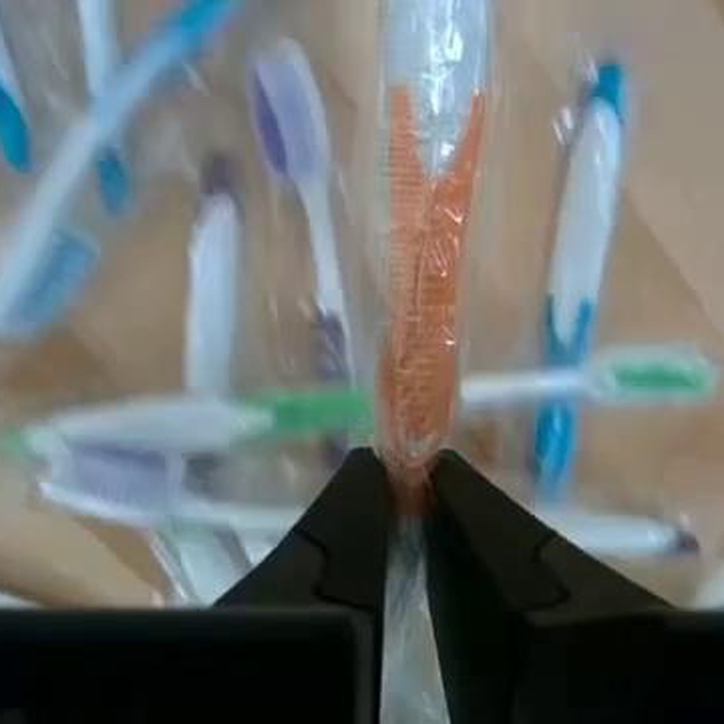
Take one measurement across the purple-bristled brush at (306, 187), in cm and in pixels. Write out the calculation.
Physical size ~ 8.2 cm
Endpoints: (271, 47), (352, 369)
Size in the image = sqrt((352 - 271)**2 + (369 - 47)**2) = 332 px
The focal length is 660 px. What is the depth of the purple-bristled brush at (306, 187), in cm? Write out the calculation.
Distance = focal length * physical size / size in the image = 660 * 8.2 / 332 = 16.3 cm
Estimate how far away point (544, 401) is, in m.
0.183
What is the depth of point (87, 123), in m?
0.150
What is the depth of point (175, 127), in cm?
15.8
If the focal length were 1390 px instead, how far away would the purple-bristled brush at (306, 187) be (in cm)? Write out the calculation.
Distance = focal length * physical size / size in the image = 1390 * 8.2 / 332 = 34.3 cm
